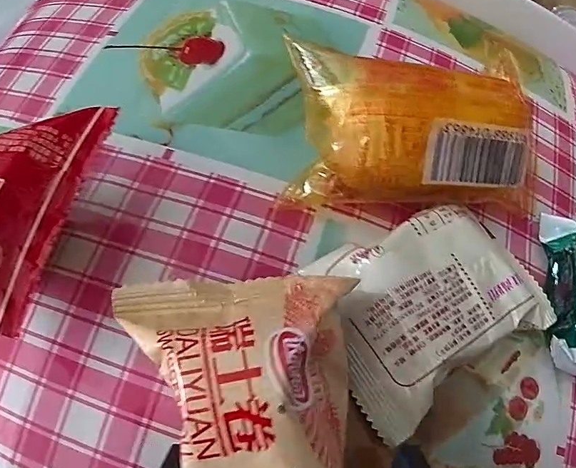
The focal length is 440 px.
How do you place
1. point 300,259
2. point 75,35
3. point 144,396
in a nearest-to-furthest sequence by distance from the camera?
point 144,396, point 300,259, point 75,35

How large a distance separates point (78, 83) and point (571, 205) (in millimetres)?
244

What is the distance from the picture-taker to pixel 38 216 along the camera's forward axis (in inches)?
4.19

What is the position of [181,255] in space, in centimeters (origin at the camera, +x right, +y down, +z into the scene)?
(-3.6, 0.7, 14.7)

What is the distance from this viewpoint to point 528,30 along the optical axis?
0.263 metres

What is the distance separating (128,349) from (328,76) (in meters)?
0.108

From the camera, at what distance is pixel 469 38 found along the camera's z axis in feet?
0.751

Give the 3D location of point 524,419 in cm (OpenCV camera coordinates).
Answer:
(9.0, 6.5, 13.6)

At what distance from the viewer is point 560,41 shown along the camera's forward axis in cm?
25.9

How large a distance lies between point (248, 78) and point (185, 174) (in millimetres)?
58

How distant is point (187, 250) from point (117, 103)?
8.0 centimetres

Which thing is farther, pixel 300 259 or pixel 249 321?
pixel 300 259

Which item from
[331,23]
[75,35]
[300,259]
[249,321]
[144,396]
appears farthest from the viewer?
[331,23]

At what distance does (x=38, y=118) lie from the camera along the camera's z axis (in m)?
0.167

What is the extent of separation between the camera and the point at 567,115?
22.0 cm

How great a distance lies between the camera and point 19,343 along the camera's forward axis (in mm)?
124

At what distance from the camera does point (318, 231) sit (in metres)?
0.160

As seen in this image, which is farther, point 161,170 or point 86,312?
point 161,170

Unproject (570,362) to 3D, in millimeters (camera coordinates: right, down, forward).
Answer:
(106, 42, 134)

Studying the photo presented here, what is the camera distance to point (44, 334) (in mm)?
127

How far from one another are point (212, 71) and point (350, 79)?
7.8cm

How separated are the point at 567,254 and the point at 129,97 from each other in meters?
0.194

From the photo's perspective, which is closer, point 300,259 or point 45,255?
point 45,255
